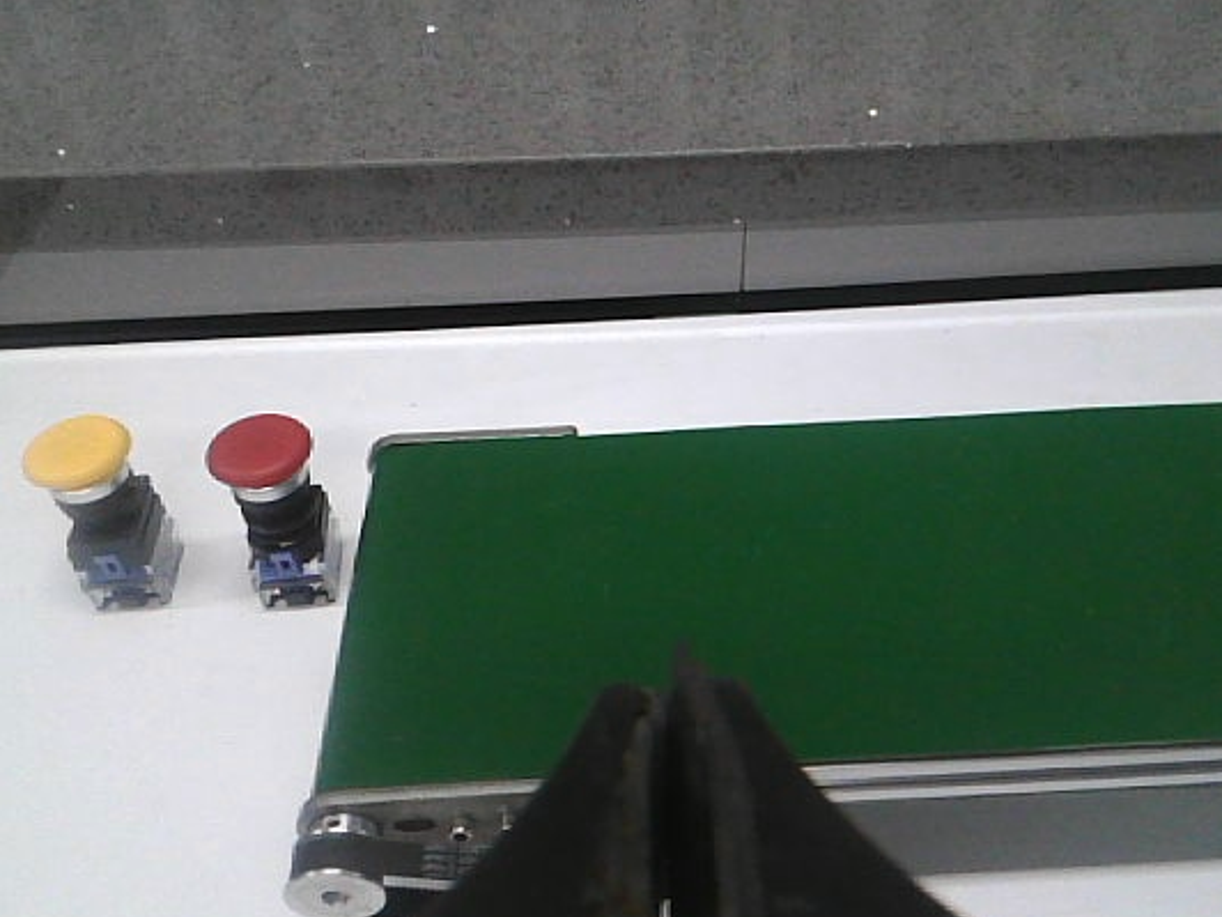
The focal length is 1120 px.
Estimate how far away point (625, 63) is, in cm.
60.4
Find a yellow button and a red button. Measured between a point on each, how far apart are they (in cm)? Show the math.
Yellow button: pixel (79, 453), depth ≈ 42.1 cm
Red button: pixel (263, 449), depth ≈ 42.3 cm
Gap in the image plane ≈ 6.7 cm
Depth gap = 42.3 - 42.1 = 0.2 cm
Total distance = √(gap in the image plane² + depth gap²) = √(6.7² + 0.2²) = 6.7 cm
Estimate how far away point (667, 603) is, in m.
0.374
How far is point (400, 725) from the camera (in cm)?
34.1
